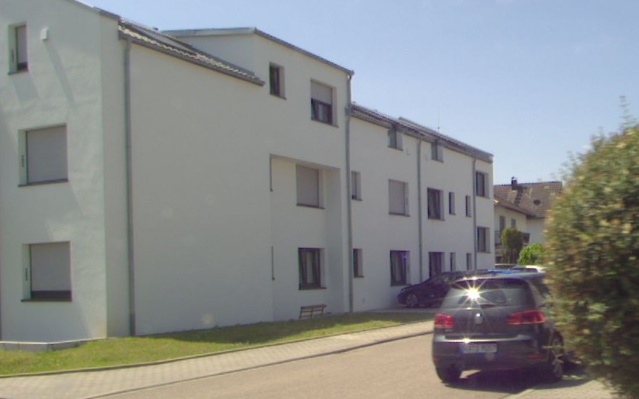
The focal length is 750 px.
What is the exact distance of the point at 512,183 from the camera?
7355 centimetres

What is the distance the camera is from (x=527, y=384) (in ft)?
32.7

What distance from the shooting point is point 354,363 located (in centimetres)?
1304

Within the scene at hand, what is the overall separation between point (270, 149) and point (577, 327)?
64.6 ft

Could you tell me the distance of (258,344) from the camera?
16678 millimetres

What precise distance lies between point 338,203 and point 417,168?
21.5 ft

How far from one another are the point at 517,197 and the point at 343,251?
4752 cm

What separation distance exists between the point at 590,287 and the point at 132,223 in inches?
625

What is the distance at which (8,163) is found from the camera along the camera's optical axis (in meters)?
21.5

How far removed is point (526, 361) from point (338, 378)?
10.1 feet

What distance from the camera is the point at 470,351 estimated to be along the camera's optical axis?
9.55 metres

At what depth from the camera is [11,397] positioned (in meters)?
10.6

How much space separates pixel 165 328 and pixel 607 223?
55.5 ft

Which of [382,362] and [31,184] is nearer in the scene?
[382,362]

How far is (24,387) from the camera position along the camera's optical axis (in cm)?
1131

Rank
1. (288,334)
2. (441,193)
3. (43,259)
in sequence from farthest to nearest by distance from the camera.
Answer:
(441,193)
(43,259)
(288,334)

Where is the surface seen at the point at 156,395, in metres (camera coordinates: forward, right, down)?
(10.27, -2.14, 2.53)

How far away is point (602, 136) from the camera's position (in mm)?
5936

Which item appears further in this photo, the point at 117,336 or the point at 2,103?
the point at 2,103

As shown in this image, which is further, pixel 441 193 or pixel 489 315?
pixel 441 193

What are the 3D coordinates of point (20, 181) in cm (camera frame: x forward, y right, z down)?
(2115, -762, -39)

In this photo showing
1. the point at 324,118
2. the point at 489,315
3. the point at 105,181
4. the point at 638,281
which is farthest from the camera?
the point at 324,118

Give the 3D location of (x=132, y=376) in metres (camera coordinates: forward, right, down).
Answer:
(12.17, -2.88, 2.69)
